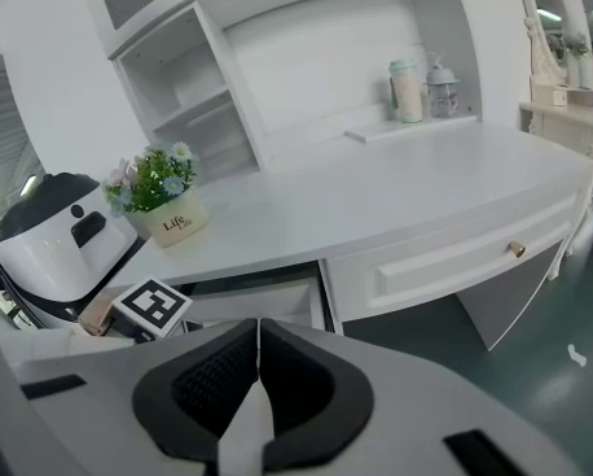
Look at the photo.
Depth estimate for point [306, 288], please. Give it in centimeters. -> about 33.9 centimeters
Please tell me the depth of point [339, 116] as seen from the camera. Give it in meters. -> about 0.635 meters
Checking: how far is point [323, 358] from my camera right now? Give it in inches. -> about 2.9 inches
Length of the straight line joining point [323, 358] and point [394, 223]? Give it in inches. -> about 7.4 inches
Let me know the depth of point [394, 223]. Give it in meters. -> about 0.220 meters
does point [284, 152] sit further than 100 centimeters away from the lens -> no
